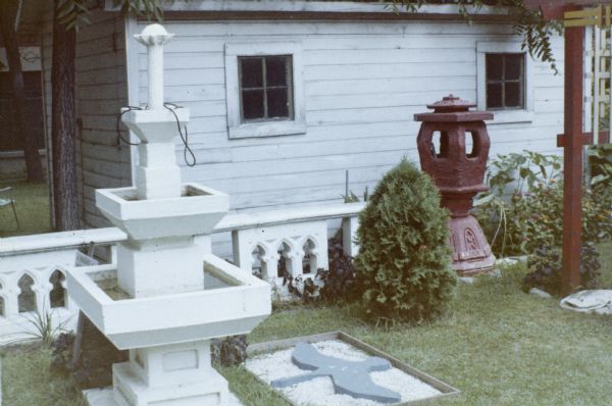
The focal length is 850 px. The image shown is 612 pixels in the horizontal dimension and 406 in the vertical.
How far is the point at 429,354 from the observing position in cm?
648

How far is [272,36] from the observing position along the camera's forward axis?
30.9 feet

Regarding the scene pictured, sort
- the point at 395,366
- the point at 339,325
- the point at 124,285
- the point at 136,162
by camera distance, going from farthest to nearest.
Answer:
the point at 136,162, the point at 339,325, the point at 395,366, the point at 124,285

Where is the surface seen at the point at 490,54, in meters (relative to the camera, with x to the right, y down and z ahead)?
(2.39, -1.93, 10.98)

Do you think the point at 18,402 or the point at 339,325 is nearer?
the point at 18,402

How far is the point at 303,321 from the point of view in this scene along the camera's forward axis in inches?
297

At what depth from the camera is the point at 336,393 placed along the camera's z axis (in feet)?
18.8

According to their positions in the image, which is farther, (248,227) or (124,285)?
(248,227)

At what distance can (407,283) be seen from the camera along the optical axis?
702 cm

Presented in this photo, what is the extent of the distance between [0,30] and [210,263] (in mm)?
16790

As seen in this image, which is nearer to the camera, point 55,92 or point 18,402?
point 18,402

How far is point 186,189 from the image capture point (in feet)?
16.7

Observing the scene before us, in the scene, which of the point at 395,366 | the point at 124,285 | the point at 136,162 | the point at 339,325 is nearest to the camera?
the point at 124,285

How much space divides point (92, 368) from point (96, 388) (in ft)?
0.44

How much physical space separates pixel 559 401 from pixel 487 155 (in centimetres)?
410

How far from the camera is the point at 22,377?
619cm

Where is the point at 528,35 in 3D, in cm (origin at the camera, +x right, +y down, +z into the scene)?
(287, -216, 1089)

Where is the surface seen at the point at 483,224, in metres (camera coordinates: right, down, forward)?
(2.21, 0.27, 10.50)

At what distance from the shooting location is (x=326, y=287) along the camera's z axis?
807 centimetres

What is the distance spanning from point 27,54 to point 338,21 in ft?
54.0

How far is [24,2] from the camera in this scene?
11.5m

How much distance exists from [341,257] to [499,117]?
3.77 metres

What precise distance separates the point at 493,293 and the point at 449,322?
43.9 inches
